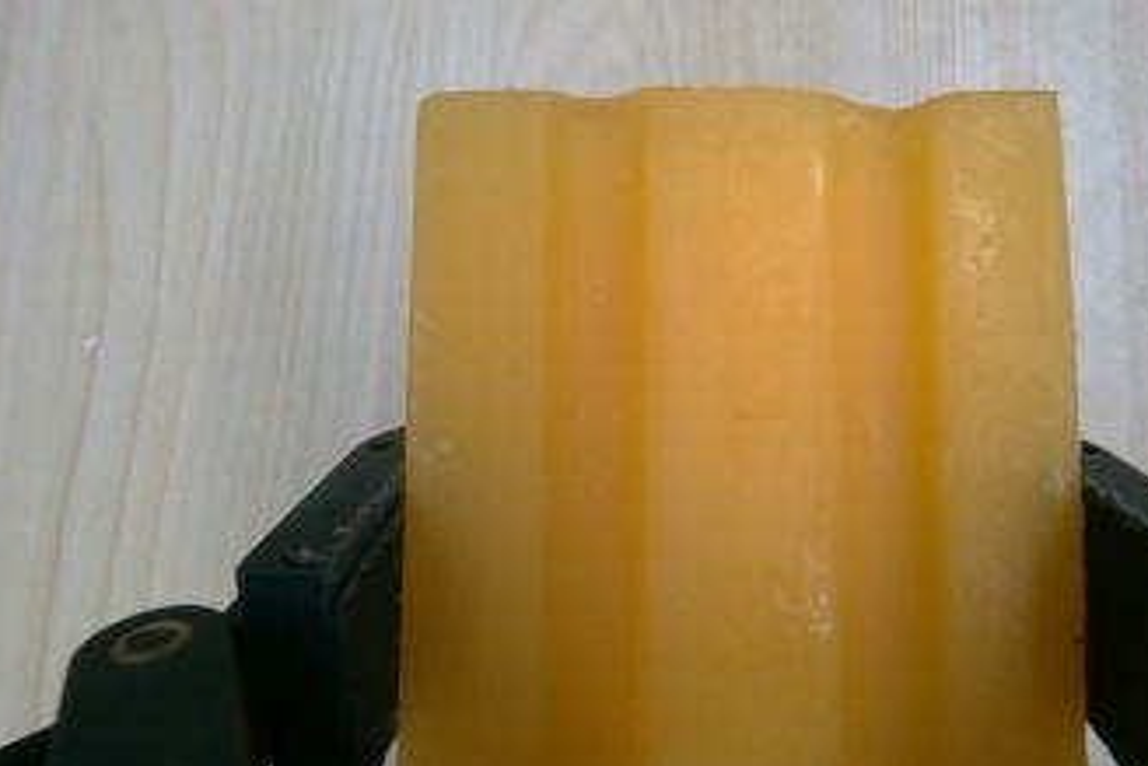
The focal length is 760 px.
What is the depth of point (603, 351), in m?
0.074
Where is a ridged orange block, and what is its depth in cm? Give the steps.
Location: (743, 589)
Opposite edges: (411, 465), (1076, 465)
Span in the image = 1076 - 411 = 665 px
Real span ≈ 6.5 cm
Depth = focal length * real span / span in the image = 760 * 6.5 / 665 = 7.4 cm
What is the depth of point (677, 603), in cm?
7.2
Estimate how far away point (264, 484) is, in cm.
19.1
